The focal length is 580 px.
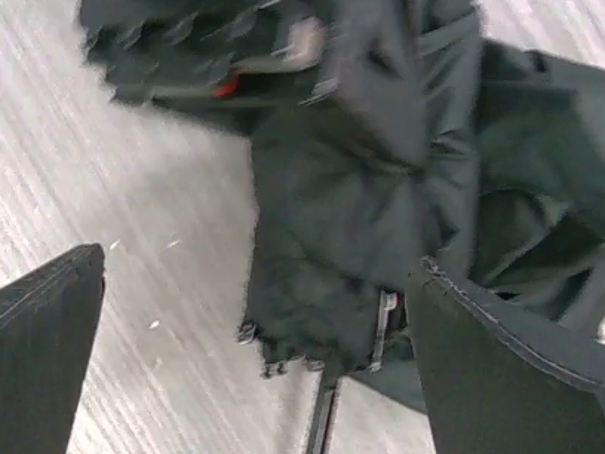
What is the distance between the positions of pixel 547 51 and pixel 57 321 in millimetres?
234

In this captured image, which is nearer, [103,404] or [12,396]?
[12,396]

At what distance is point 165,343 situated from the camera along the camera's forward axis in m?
0.227

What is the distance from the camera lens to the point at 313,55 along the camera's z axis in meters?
0.129

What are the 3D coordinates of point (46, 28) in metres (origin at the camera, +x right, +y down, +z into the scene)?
(-0.103, -0.079, 0.221)

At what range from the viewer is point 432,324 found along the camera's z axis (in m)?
0.130

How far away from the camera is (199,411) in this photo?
0.752ft

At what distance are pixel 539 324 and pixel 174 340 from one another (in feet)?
0.520

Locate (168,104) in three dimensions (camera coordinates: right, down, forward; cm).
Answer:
(-5.0, -4.5, 21.1)

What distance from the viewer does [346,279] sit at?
7.67 inches

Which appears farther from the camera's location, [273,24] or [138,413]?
[138,413]

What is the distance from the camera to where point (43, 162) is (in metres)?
0.221

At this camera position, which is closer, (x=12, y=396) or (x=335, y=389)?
(x=12, y=396)

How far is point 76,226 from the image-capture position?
222 millimetres

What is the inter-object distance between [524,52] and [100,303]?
0.574ft

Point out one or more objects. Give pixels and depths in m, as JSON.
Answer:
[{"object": "umbrella", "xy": [378, 211], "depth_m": 0.190}]

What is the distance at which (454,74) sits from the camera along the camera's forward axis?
0.666 ft

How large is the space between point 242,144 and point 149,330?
0.270 feet
